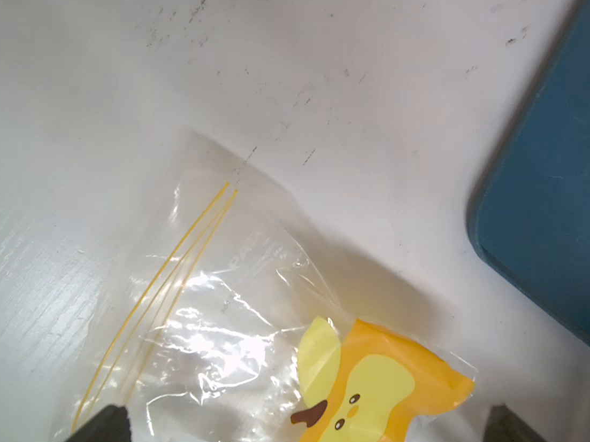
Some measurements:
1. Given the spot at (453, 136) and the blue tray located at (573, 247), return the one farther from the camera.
From the camera's viewpoint, the farther of the spot at (453, 136) and the blue tray located at (573, 247) is the blue tray located at (573, 247).
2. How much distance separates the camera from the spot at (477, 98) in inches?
From the viewpoint of this photo, the spot at (477, 98) is 9.7 inches away.
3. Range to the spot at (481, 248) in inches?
Judging by eye, the spot at (481, 248) is 10.1 inches from the camera.
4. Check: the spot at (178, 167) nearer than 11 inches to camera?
Yes
